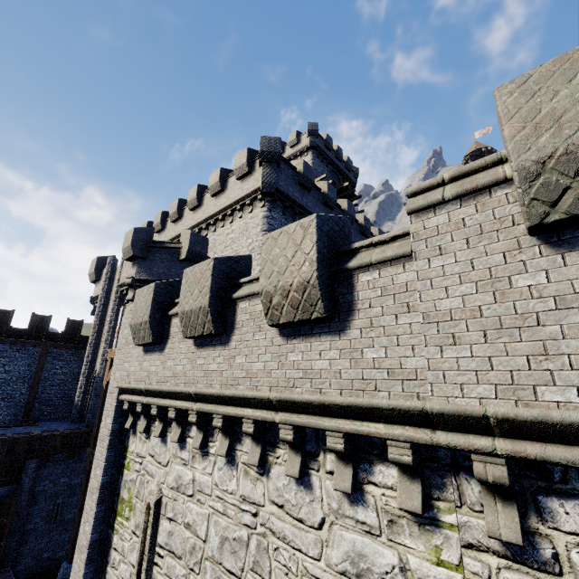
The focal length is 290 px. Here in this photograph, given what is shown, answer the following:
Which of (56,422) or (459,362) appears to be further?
(56,422)

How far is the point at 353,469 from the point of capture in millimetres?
4406

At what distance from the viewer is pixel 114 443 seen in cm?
947

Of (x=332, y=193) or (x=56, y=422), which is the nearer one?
(x=56, y=422)

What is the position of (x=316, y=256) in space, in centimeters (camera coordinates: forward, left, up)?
(475, -44, 54)

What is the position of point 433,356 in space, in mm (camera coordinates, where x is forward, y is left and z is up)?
(3672, -1830, -855)

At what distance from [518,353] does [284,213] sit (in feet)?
55.4

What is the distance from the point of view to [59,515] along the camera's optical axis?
550 inches

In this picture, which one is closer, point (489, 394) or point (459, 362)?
point (489, 394)

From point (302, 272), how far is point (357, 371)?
1.78 metres

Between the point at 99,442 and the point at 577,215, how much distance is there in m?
12.9

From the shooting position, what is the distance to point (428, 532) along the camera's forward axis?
3.70 m

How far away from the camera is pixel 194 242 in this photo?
58.8 ft

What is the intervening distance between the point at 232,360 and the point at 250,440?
1.68 metres

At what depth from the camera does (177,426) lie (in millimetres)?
7660

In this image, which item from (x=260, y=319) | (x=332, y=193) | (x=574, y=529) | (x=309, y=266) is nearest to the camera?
(x=574, y=529)

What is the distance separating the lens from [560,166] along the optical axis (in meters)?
2.92

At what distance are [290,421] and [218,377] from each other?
220 cm

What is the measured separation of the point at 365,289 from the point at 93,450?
14.3 metres

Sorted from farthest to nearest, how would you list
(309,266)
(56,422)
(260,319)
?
1. (56,422)
2. (260,319)
3. (309,266)

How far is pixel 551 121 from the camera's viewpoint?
119 inches

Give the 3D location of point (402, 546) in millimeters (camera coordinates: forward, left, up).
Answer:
(3848, -1497, -3421)

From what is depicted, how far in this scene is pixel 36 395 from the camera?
19.3m
